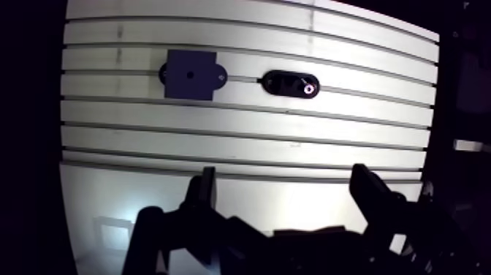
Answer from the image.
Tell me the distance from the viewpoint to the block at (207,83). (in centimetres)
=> Roughly 41.3 centimetres.
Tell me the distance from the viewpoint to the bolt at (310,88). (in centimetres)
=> Roughly 44.9 centimetres.
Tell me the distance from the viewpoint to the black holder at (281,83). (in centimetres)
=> Roughly 47.9 centimetres.
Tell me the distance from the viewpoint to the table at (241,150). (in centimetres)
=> Roughly 51.2 centimetres.
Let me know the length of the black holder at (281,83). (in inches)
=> Approximately 4.5 inches.
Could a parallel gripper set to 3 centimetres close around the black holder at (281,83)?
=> No
